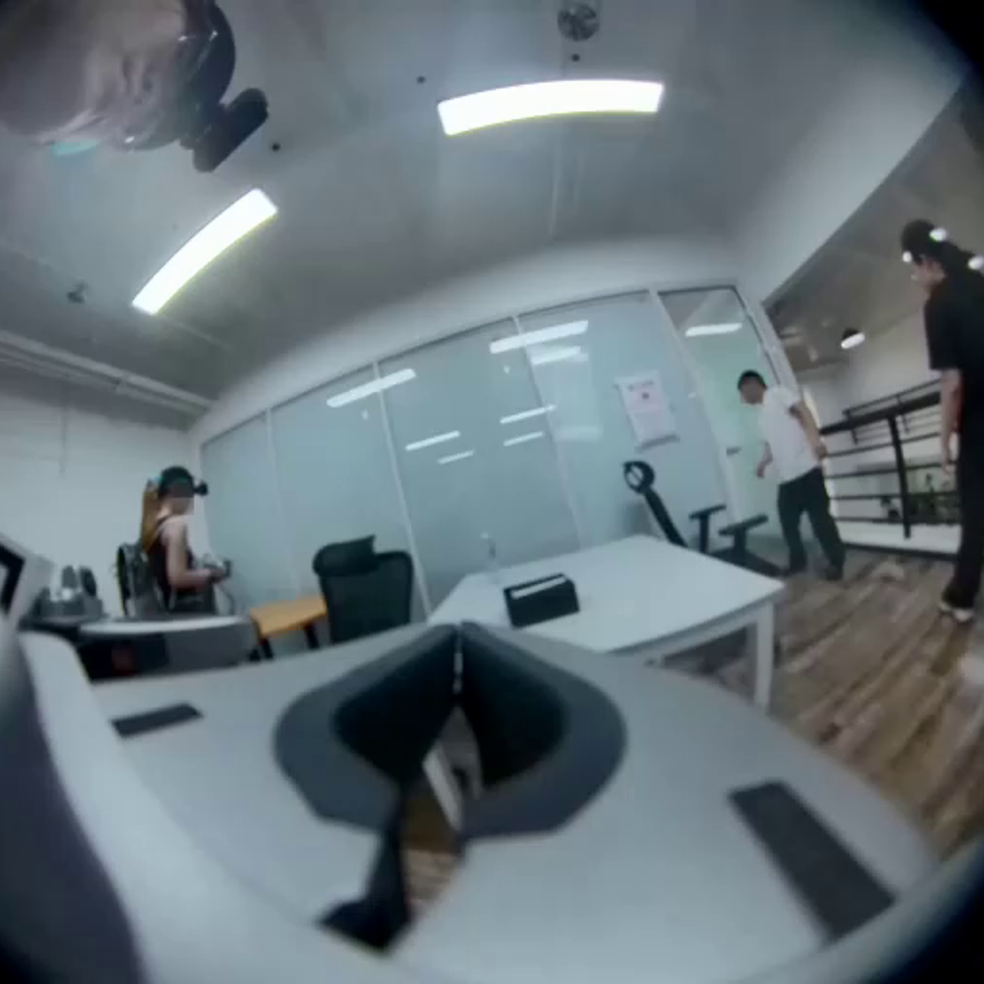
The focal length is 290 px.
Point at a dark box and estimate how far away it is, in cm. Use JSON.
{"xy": [541, 598], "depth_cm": 75.3}
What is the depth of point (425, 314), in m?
2.06
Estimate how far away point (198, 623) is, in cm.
10.3
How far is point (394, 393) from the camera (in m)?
2.05
